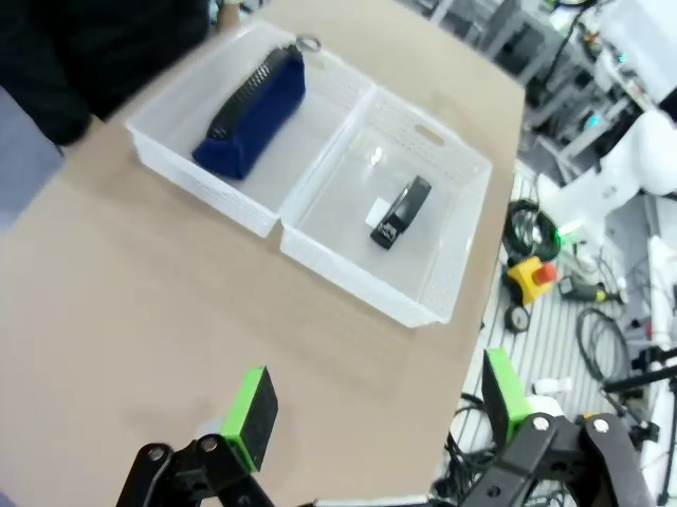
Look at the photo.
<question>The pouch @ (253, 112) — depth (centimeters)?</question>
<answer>43.3 centimeters.</answer>
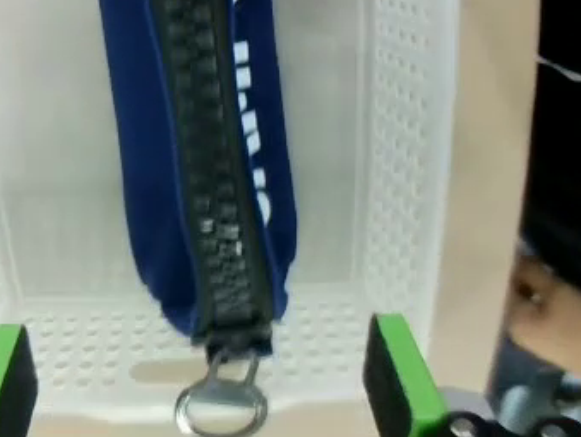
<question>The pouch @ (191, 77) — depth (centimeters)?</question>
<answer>18.0 centimeters.</answer>
